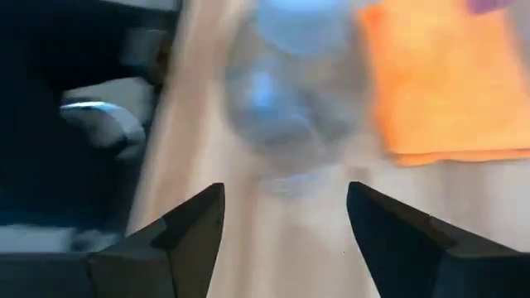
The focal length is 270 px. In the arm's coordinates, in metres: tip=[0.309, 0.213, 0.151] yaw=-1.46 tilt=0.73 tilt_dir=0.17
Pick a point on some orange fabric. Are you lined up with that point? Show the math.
Orange fabric: at (453, 103)
Where the gripper would land if it went straight down: (283, 229)
Gap right in the picture ≈ 0.181 m
Gap up in the picture ≈ 0.125 m
Picture right, in the arm's axes = (cos(yaw), sin(yaw)) = (cos(-1.46), sin(-1.46)) = (0.111, -0.994)
Picture up, in the arm's axes = (-sin(yaw), cos(yaw)) = (0.994, 0.111)
Move = gap right · picture right + gap up · picture up = 0.181 · (0.111, -0.994) + 0.125 · (0.994, 0.111) = (0.144, -0.166) m
Goal = tip + move = (0.309, 0.213) + (0.144, -0.166) = (0.453, 0.047) m
Length of the move = √(0.144² + (-0.166)²) = 0.220 m
Lined up (within 0.02 m)? 0.220 ≥ 0.02, so no
